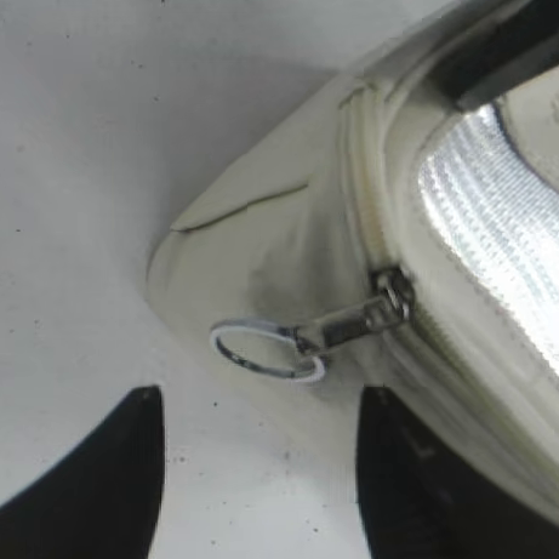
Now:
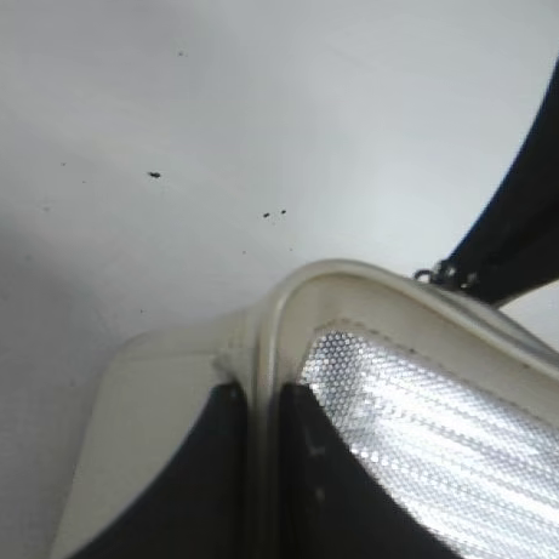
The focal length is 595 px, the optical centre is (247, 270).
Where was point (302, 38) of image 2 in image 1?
out of view
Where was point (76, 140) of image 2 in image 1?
out of view
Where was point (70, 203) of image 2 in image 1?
out of view
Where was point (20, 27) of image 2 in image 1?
out of view
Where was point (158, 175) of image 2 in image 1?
out of view
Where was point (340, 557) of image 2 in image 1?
on the gripper
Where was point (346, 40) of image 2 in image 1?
out of view
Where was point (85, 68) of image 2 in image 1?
out of view
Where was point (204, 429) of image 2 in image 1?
on the gripper
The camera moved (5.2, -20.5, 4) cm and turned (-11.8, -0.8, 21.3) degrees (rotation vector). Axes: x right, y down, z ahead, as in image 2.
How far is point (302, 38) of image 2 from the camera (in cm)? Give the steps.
Same point in image 1: out of view, so can't triangulate
Estimated depth ≈ 29.9 cm
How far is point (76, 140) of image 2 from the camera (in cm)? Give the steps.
Same point in image 1: out of view, so can't triangulate
Estimated depth ≈ 24.7 cm
